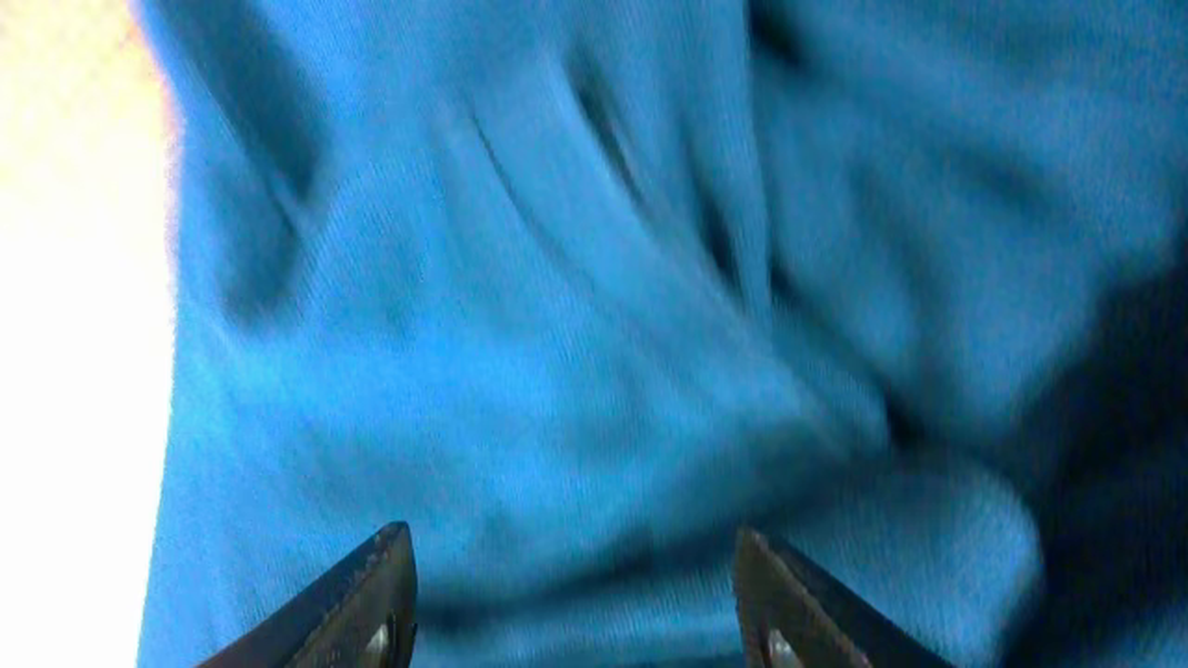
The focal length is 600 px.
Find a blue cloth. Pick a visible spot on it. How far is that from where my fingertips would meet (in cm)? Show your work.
Where the fingertips would meet: pixel (586, 553), depth ≈ 9.5 cm
Blue cloth: pixel (628, 256), depth ≈ 13.8 cm
Forward = object depth - fingertip depth = 13.8 - 9.5 = 4.3 cm
Right of the fingertips ≈ 0.9 cm
Down from the fingertips ≈ -5.2 cm
Total distance = sqrt(forward^2 + right^2 + down^2) = sqrt(4.3^2 + 0.9^2 + (-5.2)^2) = 6.8 cm
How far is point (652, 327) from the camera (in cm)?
13.9
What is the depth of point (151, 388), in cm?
16.2
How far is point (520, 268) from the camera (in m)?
0.143
